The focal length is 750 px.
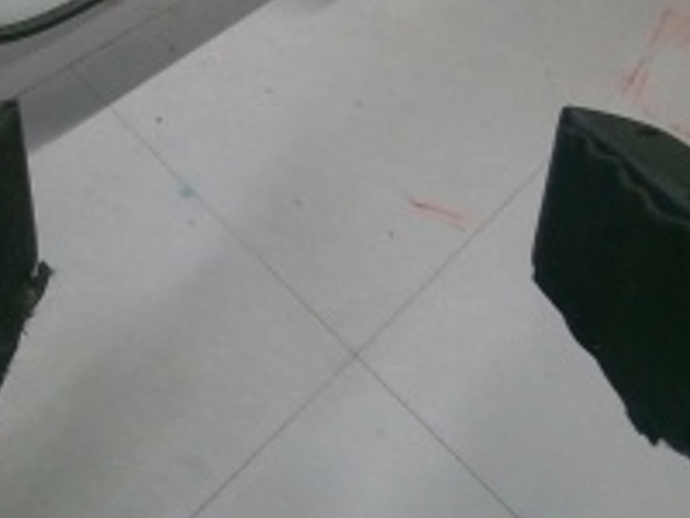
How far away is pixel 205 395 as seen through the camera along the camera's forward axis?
0.14 m

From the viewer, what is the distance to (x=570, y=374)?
168 millimetres

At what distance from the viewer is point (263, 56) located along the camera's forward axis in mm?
184

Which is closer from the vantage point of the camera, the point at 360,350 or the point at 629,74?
the point at 360,350

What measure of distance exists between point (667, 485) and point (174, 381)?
10.2cm

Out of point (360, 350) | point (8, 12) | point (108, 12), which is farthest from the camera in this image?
point (108, 12)

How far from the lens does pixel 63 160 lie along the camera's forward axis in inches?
6.13

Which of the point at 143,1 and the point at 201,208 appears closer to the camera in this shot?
the point at 201,208

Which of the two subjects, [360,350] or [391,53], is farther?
[391,53]

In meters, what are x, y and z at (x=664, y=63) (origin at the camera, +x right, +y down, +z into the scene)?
(0.089, -0.056, 0.224)

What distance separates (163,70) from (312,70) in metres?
0.04

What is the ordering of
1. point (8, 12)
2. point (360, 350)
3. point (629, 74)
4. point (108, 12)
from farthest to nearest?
1. point (629, 74)
2. point (108, 12)
3. point (360, 350)
4. point (8, 12)

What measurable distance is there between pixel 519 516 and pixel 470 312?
1.65 inches

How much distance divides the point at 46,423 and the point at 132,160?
60mm

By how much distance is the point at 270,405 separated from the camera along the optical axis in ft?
0.48

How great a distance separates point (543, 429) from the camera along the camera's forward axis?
16.1 cm

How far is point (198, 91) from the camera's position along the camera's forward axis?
0.571 feet

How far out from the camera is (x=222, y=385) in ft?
0.47

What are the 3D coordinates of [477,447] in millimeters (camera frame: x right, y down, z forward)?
(25, 37, 155)

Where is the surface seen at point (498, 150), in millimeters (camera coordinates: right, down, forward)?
(37, -27, 192)

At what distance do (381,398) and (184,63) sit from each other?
0.09 m

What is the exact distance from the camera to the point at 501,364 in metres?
0.17

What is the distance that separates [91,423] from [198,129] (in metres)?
0.07
